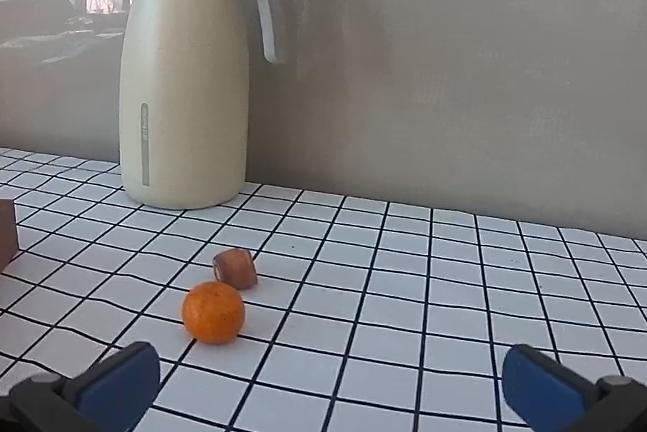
**Question:** Zoomed in at the bottom of this image and scrolling up, which of the tall cream thermos jug or the orange fruit seen at (212, 312) comes into view first?
**Answer:** The orange fruit.

**Question:** Suppose a person claims the orange fruit seen at (212, 312) is closer to the lens than the tall cream thermos jug. Is that person right or wrong?
**Answer:** Right.

**Question:** From the viewpoint of someone looking out from the camera, is the tall cream thermos jug on their left or right?
**Answer:** Left.

**Question:** Suppose the arm on whichever side of the frame is closer handles the tall cream thermos jug. Is that the left-side arm?
**Answer:** Yes.

**Question:** If the camera moved only as far as the orange fruit seen at (212, 312) is away, would it still fall short of the tall cream thermos jug?
**Answer:** Yes.

